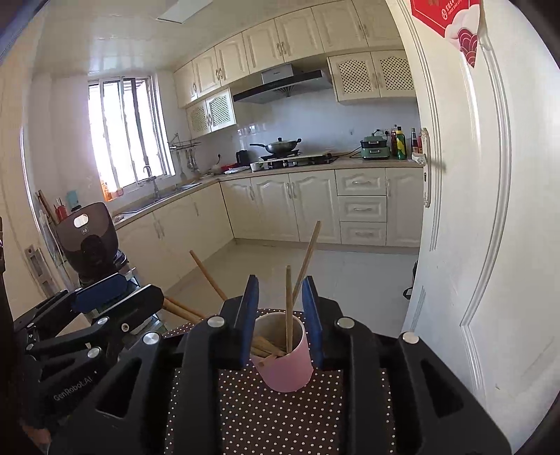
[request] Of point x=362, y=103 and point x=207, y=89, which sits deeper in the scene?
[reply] Of point x=362, y=103 and point x=207, y=89, the one sitting further away is point x=207, y=89.
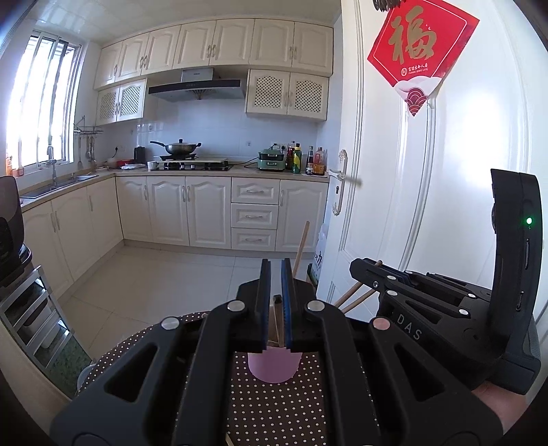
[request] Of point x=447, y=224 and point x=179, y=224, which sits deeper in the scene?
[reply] Of point x=447, y=224 and point x=179, y=224, the one sitting further away is point x=179, y=224.
